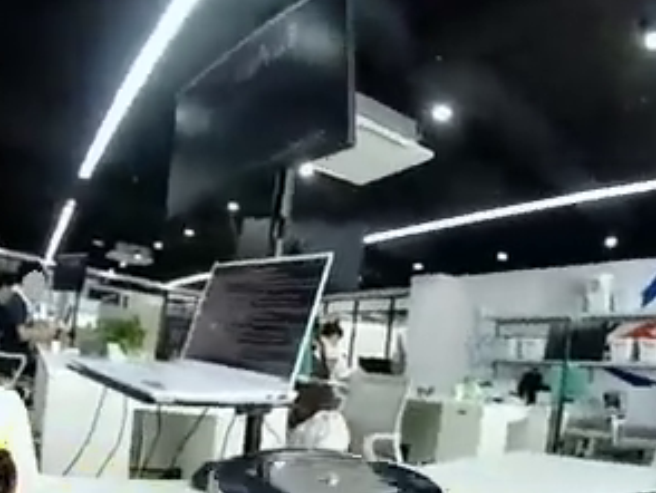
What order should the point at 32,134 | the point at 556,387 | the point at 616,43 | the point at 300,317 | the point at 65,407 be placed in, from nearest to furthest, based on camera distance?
the point at 300,317, the point at 65,407, the point at 616,43, the point at 556,387, the point at 32,134

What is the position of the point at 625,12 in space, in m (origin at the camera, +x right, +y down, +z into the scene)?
(1.680, -1.394, 2.057)

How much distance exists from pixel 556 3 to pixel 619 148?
1.670m

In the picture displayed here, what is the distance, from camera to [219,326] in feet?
2.915

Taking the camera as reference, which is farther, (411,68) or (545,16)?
(411,68)

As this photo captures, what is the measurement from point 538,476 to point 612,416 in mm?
3810

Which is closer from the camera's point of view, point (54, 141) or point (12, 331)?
point (12, 331)

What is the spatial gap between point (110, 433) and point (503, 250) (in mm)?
5183

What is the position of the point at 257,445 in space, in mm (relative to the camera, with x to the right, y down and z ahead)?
(-135, 377, 836)

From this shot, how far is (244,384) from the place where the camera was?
2.258 ft

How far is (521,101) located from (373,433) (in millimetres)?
2499

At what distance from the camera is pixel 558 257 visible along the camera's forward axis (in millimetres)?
5377

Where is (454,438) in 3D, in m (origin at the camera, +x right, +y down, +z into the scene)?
(0.949, 1.408, 3.212)

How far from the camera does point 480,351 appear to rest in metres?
5.431

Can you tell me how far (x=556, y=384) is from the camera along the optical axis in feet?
11.413

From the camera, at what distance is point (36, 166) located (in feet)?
15.611

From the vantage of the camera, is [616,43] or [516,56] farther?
[516,56]

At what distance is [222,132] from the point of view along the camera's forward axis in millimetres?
928

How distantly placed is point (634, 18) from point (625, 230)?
328.3 centimetres

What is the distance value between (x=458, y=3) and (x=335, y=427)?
240.9 cm

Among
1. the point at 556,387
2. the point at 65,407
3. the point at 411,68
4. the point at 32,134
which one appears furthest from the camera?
the point at 32,134

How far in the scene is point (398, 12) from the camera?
8.403 ft

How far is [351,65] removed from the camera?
690 mm
